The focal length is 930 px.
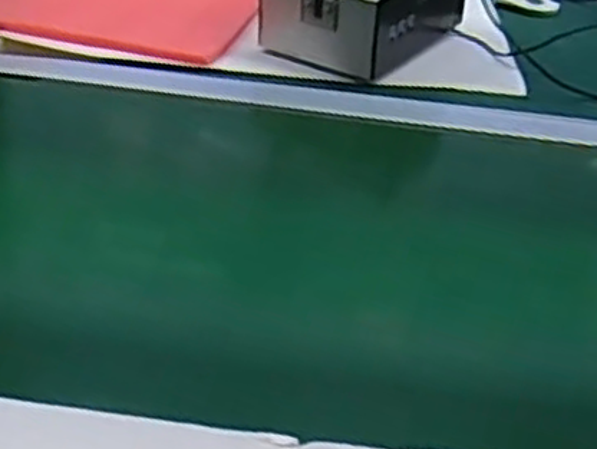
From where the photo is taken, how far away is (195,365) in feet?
4.86

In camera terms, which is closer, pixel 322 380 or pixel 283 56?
pixel 283 56

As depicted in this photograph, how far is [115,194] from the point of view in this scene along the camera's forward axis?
1418 millimetres

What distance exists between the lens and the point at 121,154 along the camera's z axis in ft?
4.59

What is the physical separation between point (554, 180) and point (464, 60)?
522 mm

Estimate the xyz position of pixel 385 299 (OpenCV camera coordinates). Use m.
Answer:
(0.130, 0.112, 1.401)

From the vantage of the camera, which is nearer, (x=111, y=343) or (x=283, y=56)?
(x=283, y=56)

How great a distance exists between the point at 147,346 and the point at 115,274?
12.4cm

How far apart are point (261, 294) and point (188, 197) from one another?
186mm

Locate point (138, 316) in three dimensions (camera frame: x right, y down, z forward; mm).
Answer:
(-250, 143, 1467)

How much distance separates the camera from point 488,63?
0.88 meters

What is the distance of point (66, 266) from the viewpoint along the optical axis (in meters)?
1.44

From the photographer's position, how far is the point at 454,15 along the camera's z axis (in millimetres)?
938

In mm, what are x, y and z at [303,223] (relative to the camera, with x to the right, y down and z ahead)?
(8, -2, 1399)

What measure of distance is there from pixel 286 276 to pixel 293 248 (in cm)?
4.5

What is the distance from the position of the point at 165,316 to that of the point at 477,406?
0.50 m

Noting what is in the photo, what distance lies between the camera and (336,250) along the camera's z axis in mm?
1402

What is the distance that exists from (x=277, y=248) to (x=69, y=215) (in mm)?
322

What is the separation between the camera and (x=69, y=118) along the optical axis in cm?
138.2

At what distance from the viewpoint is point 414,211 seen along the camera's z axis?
4.388 feet
